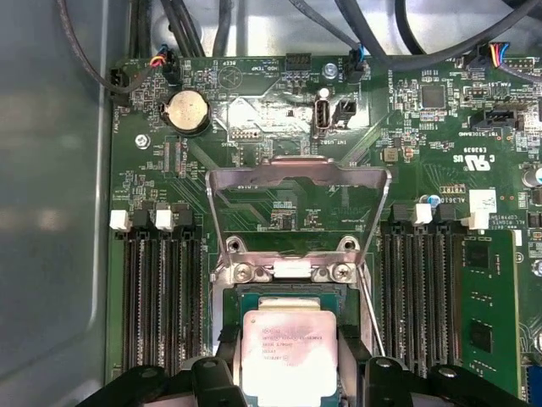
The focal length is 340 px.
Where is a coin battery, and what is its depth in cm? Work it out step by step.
Pixel: (187, 111)
Edge pixels: (173, 95), (202, 131)
Size in the image = √((202 - 173)² + (131 - 95)²) = 46 px
Actual size ≈ 2.3 cm
Distance from the camera = focal length × actual size / size in the image = 340 × 2.3 / 46 = 17.0 cm
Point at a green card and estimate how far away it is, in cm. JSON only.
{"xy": [487, 315], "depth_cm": 13.8}
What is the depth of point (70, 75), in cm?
13.9
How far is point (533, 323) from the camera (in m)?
0.158
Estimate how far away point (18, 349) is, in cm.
11.1
